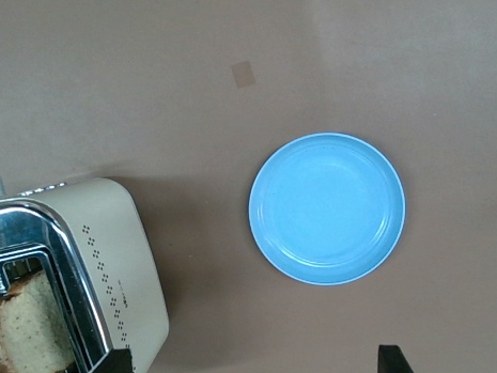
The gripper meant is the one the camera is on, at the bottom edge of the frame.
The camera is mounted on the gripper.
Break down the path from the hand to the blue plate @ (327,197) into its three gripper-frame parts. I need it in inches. Right 2.6 inches / up 1.2 inches / forward 15.0 inches.
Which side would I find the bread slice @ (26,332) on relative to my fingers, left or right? Left.
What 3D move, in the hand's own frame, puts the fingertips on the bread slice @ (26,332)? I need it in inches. Left 8.8 inches / down 3.0 inches / forward 7.8 inches.
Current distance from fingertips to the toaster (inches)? 11.7 inches.
